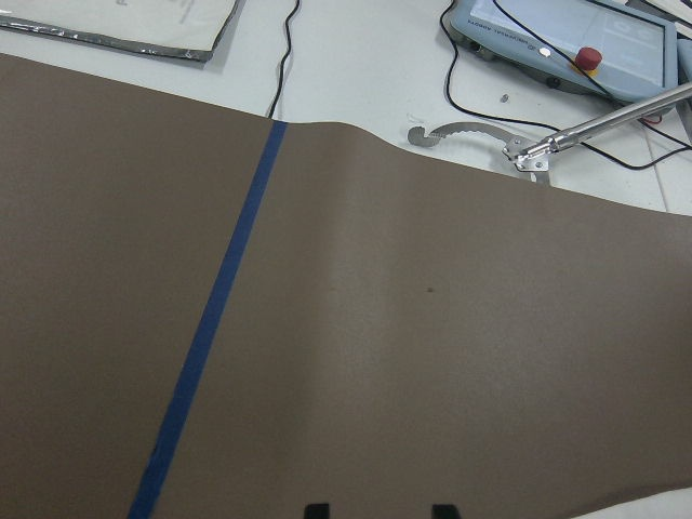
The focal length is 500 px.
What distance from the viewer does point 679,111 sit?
0.659 meters

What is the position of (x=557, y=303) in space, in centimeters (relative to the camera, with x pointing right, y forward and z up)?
(13.4, 31.9, -2.6)

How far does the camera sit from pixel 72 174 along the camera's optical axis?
311 millimetres

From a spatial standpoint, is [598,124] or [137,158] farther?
[598,124]

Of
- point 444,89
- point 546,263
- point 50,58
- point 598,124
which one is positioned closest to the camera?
point 546,263

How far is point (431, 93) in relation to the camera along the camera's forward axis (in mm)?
596

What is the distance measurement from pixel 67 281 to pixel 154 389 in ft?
0.262

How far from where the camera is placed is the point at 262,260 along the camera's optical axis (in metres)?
0.299

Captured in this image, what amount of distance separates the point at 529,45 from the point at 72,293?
594 mm

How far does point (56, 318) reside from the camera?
0.846ft

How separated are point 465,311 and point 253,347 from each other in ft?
0.418

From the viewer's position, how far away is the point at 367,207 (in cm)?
33.6

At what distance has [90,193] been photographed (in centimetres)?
30.5

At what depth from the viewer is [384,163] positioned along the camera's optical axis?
1.186 feet

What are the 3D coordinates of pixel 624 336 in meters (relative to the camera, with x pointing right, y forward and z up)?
(0.173, 0.313, -0.046)

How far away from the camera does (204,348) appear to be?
0.262 meters

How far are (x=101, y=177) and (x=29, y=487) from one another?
17.9 cm

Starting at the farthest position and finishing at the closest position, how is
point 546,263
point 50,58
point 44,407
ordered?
point 50,58 > point 546,263 > point 44,407

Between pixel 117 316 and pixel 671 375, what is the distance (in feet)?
1.056

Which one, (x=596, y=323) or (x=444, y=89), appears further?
(x=444, y=89)

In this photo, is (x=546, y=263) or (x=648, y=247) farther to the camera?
(x=648, y=247)

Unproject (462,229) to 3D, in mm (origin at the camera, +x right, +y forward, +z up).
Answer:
(78, 340, 22)

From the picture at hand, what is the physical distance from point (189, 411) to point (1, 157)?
0.204 m
